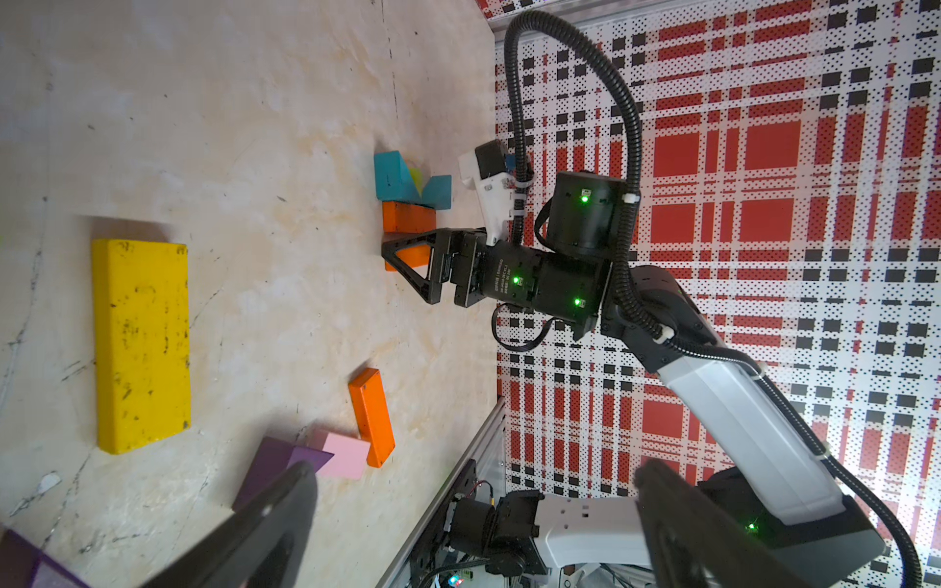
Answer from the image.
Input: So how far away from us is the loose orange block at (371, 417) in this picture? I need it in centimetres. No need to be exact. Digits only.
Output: 30
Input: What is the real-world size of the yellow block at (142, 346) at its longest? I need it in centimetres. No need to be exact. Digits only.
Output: 9
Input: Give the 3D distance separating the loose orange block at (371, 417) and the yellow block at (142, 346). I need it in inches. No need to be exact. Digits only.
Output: 7
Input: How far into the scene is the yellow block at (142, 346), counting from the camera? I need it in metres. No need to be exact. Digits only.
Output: 0.15
